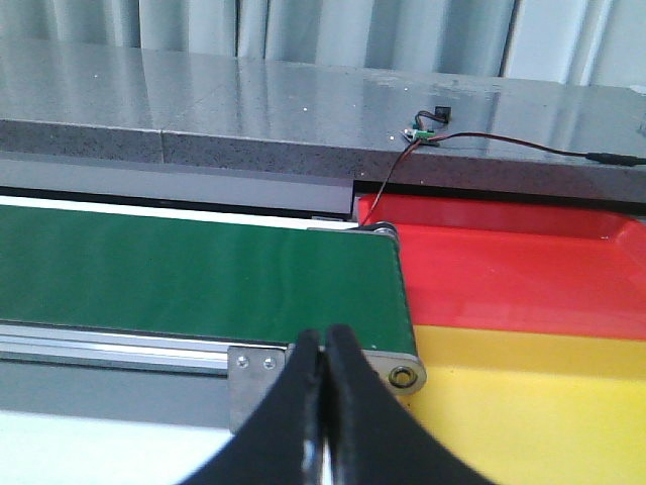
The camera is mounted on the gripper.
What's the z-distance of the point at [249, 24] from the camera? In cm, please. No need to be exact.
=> It's 109 cm away.
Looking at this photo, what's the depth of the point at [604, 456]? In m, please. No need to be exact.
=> About 0.31 m from the camera.
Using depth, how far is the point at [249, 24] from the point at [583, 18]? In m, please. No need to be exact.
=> They're about 0.72 m apart.
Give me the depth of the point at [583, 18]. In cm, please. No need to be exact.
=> Roughly 108 cm from the viewpoint.
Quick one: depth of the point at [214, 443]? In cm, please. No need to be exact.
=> Around 31 cm.
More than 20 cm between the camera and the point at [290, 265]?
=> yep
